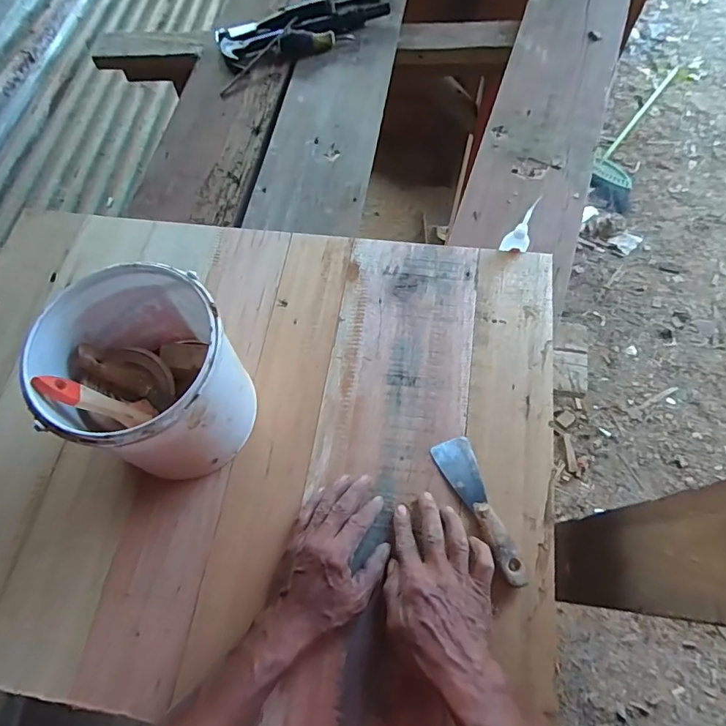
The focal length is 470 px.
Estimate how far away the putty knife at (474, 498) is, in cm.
52.3
